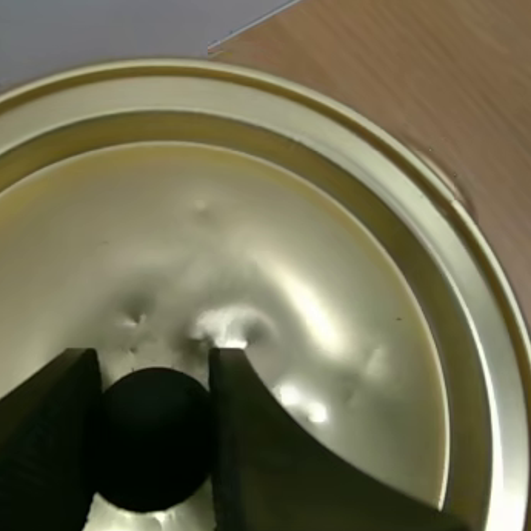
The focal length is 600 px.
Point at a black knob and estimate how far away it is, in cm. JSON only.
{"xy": [153, 448], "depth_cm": 11.3}
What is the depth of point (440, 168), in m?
0.28
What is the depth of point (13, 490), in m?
0.08
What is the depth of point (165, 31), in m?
0.28
